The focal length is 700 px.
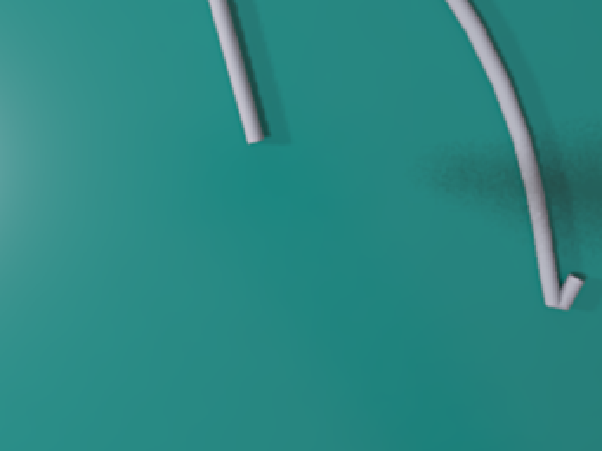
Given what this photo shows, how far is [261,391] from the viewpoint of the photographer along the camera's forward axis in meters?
0.236

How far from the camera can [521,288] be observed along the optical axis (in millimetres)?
234

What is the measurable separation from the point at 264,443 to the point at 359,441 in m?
0.033

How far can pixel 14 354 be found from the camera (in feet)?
0.746

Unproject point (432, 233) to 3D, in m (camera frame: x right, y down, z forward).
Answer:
(0.042, 0.002, 0.227)

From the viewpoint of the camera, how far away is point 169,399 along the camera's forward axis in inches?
9.23

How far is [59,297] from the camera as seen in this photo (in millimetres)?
224

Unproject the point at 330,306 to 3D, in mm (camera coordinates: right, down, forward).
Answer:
(10, 26, 231)

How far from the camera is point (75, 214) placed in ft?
0.715

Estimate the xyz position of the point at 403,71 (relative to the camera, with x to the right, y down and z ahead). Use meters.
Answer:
(0.031, -0.047, 0.215)

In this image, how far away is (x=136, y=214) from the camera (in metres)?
0.219

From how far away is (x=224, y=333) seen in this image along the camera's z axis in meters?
0.230

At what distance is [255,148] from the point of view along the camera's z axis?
21.7 centimetres
